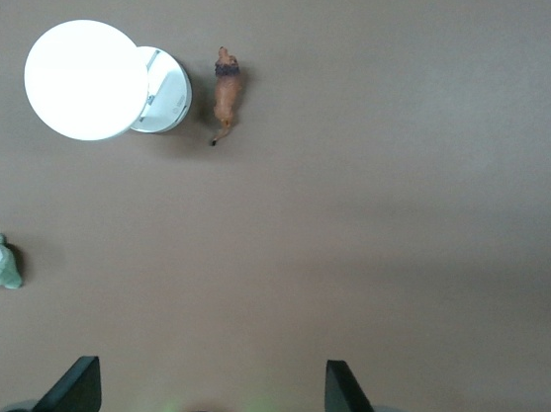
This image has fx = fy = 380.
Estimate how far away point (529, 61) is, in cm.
53.2
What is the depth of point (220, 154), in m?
0.595
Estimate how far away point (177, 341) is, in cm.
67.9
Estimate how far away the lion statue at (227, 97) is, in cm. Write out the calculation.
Physical size ≈ 11.9 cm
Edge pixels: (226, 135), (229, 54)
Size in pixels = √((229 − 226)² + (135 − 54)²) = 81 px
Distance = focal length × physical size / size in pixels = 380 × 11.9 / 81 = 55.8 cm
